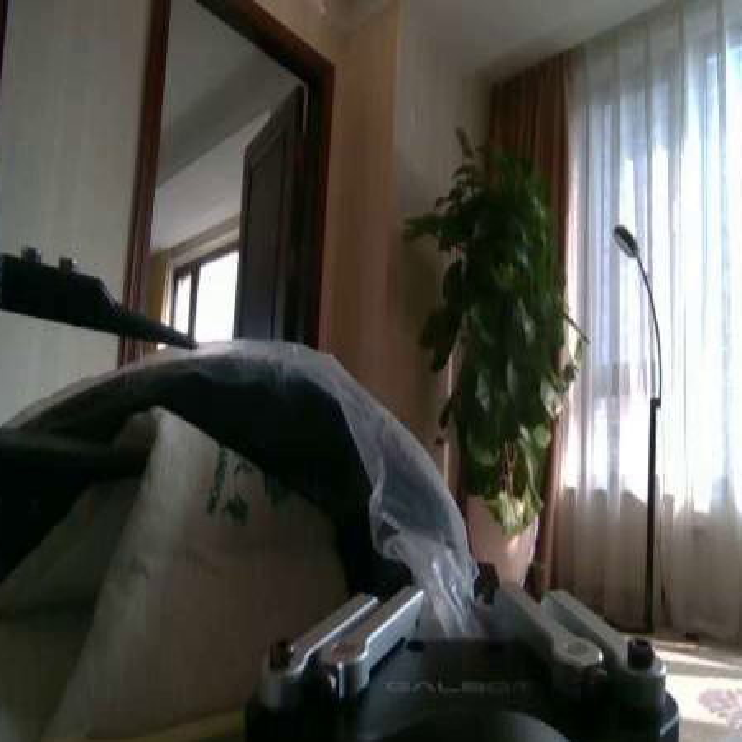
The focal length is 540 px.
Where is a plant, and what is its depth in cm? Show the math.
Pixel: (502, 308)
Opposite edges: (423, 346), (567, 313)
Apparent size = sqrt((567 - 423)^2 + (346 - 313)^2) = 148 px
Actual size ≈ 65.1 cm
Depth = focal length * actual size / apparent size = 540 * 65.1 / 148 = 237.5 cm
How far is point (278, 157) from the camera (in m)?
2.942
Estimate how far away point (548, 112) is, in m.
3.030
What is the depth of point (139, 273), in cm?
200.3
